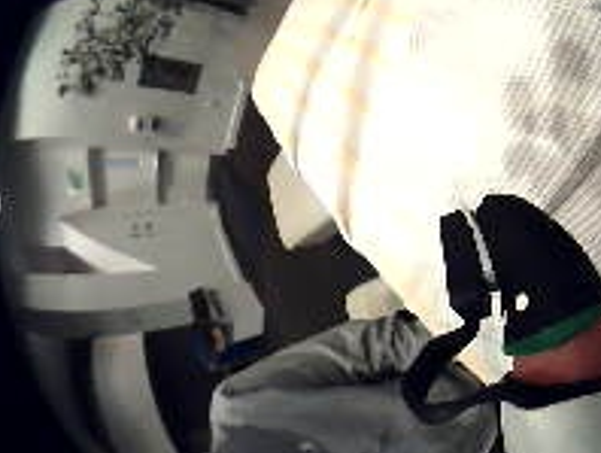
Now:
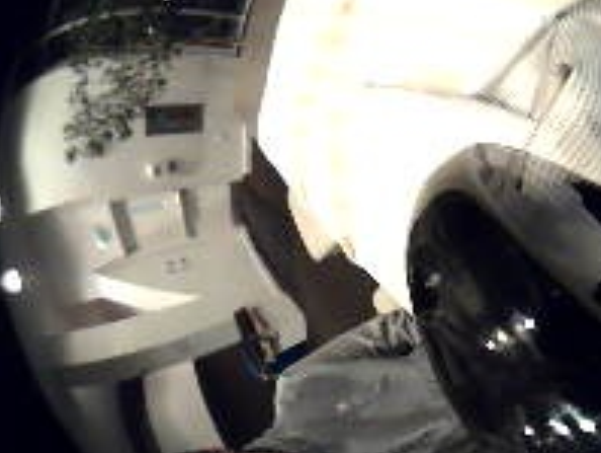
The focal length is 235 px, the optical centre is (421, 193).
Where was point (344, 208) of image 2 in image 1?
[352, 163]
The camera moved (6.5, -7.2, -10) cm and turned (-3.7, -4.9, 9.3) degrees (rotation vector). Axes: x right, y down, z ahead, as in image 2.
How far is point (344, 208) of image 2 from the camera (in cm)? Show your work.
Same point in image 1: (352, 163)
Lens distortion: small
Without the rotation = (352, 163) rotated by (3.7, 4.9, -9.3) degrees = (368, 158)
Parallax in y = 158 - 208 = -50 px
Pixels from centre = 158 - 193 = -35 px
Depth = (focal length · move down - pixels from centre · move ahead) / parallax = (235 · (-7.2) - (-35) · (-10)) / (-50) = (-1692 - 350) / (-50) = -2042 / (-50) = 40.8 cm
